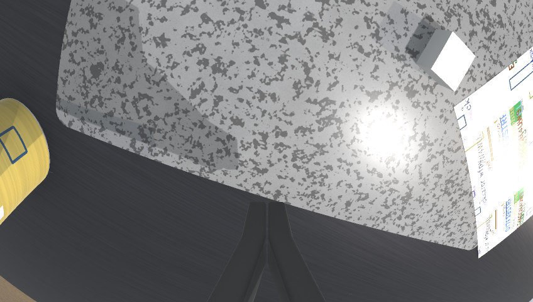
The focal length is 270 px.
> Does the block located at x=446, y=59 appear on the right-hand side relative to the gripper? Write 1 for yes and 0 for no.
1
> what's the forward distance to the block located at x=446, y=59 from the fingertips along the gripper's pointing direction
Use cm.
2.5
